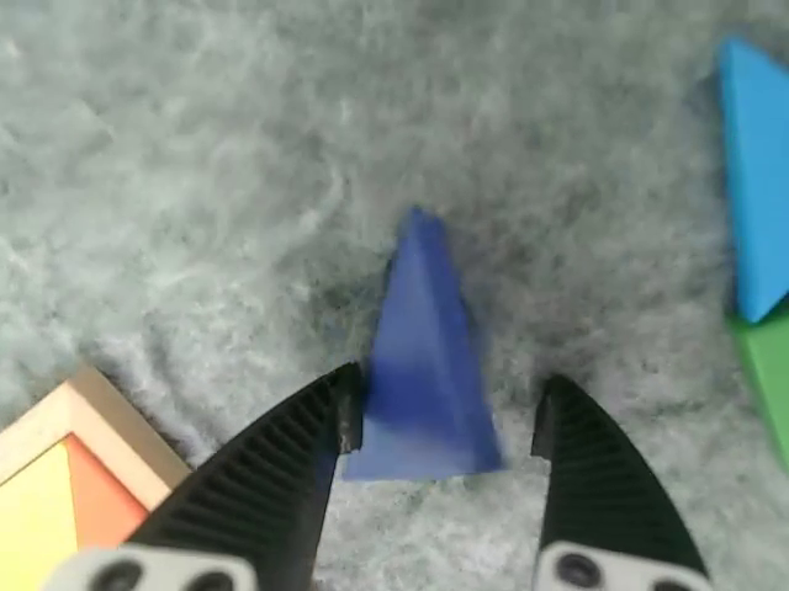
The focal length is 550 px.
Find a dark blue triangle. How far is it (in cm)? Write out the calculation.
Position in the image: (425, 356)
Edge pixels: (409, 211), (423, 479)
Span in the image = √((423 − 409)² + (479 − 211)²) = 268 px
True span ≈ 5.5 cm
Distance from the camera = focal length × true span / span in the image = 550 × 5.5 / 268 = 11.3 cm
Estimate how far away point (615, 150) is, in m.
0.097
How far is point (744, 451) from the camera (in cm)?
11.5
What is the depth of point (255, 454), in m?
0.096
